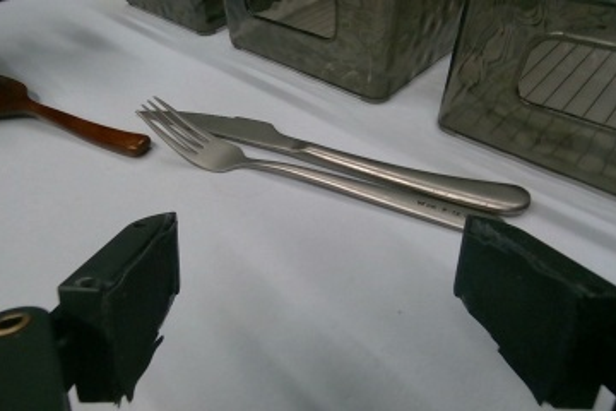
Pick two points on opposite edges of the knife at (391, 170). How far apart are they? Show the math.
Actual size ≈ 19.0 cm
Opposite edges: (187, 119), (528, 205)
Size in pixels = sqrt((528 - 187)^2 + (205 - 119)^2) = 352 px
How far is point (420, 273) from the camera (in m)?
0.148
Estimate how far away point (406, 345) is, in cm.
12.9
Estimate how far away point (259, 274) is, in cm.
15.5
